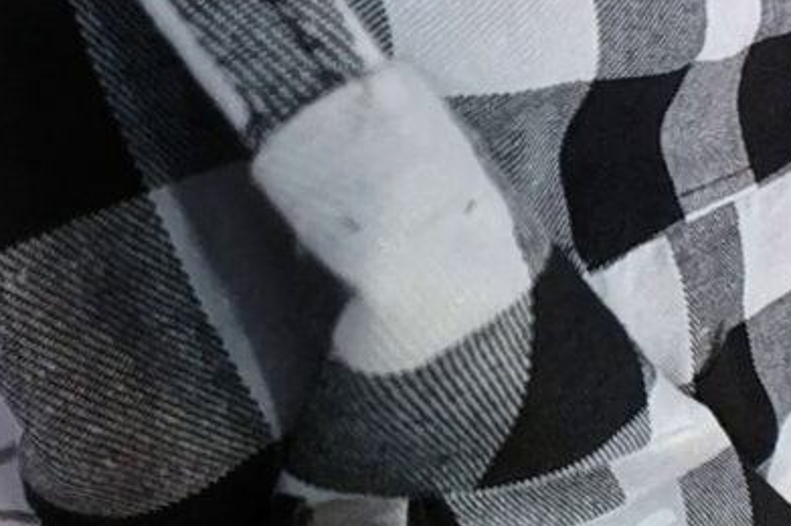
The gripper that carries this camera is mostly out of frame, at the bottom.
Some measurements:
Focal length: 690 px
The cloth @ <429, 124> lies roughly 6.1 centimetres from the fingertips.
